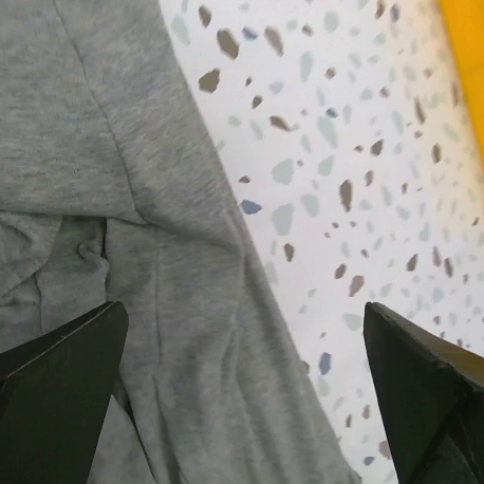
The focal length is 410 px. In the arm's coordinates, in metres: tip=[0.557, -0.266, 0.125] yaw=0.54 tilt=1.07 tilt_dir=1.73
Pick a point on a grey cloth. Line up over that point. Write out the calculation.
Grey cloth: pixel (74, 187)
Where the gripper would land: (165, 302)
Gap right in the image ≈ -0.049 m
Gap up in the image ≈ 0.049 m
Image right, in the arm's axes = (cos(yaw), sin(yaw)) = (cos(0.54), sin(0.54)) = (0.858, 0.514)
Image up, in the arm's axes = (-sin(yaw), cos(yaw)) = (-0.514, 0.858)
Move = gap right × image right + gap up × image up = -0.049 × (0.858, 0.514) + 0.049 × (-0.514, 0.858) = (-0.067, 0.017) m
Goal = tip + move = (0.557, -0.266) + (-0.067, 0.017) = (0.490, -0.249) m
Distance to move = √((-0.067)² + 0.017²) = 0.069 m
Already lined up (within 0.02 m)? 0.069 ≥ 0.02, so no
